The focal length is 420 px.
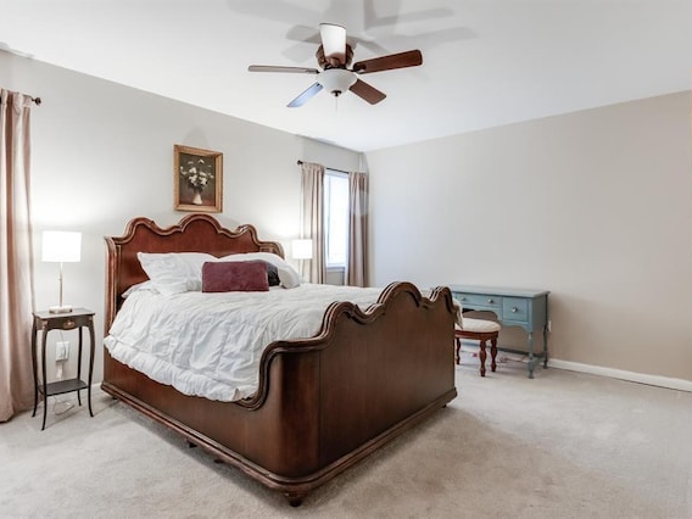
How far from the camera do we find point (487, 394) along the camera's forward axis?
11.6 ft

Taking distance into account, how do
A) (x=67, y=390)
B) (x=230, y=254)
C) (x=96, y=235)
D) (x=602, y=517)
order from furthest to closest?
(x=230, y=254) > (x=96, y=235) > (x=67, y=390) > (x=602, y=517)

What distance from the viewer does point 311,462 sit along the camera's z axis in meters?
2.04

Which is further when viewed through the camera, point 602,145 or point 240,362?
point 602,145

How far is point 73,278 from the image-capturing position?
339cm

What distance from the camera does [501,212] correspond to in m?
4.72

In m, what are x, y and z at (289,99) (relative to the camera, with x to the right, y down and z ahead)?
(-0.53, -1.50, 3.95)

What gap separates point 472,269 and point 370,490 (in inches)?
131

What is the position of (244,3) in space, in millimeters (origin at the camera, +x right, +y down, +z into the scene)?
(-579, -1458, 2408)

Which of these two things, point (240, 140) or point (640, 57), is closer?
point (640, 57)

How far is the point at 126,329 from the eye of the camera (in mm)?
3147

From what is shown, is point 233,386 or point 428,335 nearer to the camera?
point 233,386

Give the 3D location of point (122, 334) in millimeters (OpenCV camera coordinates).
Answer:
(-1672, 561, 3168)

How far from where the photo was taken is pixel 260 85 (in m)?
3.60

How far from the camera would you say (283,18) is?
2560 mm

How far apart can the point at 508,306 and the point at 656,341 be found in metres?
1.27

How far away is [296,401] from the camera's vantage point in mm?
2004

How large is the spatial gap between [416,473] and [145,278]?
8.88 ft

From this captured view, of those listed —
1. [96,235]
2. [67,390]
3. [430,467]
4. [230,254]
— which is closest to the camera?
[430,467]

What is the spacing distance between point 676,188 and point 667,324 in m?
1.20

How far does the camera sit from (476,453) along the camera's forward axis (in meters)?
2.50

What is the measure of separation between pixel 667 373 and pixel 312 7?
4124 mm

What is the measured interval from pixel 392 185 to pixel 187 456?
416cm
